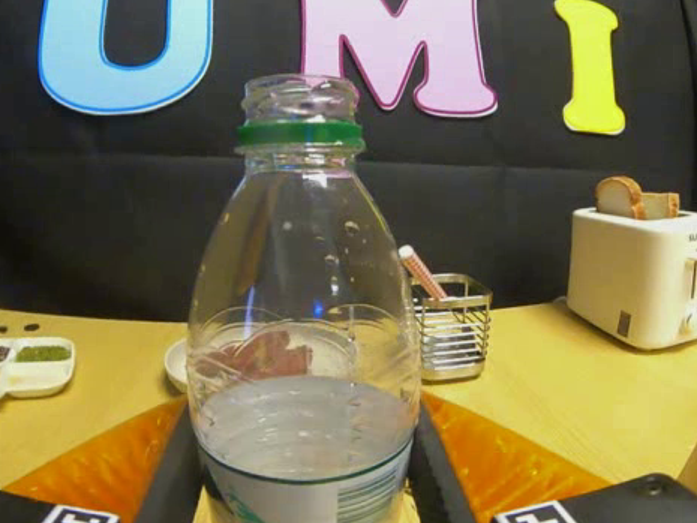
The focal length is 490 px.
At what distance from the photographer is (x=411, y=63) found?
68.3 cm

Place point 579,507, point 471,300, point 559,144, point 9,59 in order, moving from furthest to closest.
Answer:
point 559,144, point 9,59, point 471,300, point 579,507

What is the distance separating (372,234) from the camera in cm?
11.4

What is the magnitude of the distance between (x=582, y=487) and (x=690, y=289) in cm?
49.0

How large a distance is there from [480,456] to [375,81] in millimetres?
666

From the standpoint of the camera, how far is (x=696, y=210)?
3.025 feet

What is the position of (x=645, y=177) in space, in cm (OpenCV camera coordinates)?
(59.9, -16.9, 84.5)

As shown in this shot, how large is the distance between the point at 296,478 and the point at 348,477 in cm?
1.2

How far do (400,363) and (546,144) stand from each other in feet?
2.50

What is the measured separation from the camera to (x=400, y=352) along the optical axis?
0.12 metres

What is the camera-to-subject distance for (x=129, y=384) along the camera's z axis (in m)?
0.45

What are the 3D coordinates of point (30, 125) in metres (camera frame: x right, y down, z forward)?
(-0.471, -0.217, 0.591)

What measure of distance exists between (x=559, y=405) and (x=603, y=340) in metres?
0.18

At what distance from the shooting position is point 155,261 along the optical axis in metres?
0.67

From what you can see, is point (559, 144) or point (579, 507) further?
point (559, 144)

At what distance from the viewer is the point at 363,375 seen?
0.11 meters

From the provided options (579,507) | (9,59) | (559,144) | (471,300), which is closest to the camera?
(579,507)

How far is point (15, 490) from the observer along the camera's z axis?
0.08m

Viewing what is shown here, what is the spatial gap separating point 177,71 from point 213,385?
64.3 cm

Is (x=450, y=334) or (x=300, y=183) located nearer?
(x=300, y=183)

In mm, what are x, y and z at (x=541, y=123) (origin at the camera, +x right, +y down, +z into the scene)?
(331, -255, 753)

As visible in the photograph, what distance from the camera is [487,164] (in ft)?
2.42

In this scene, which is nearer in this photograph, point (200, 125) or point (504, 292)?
point (200, 125)
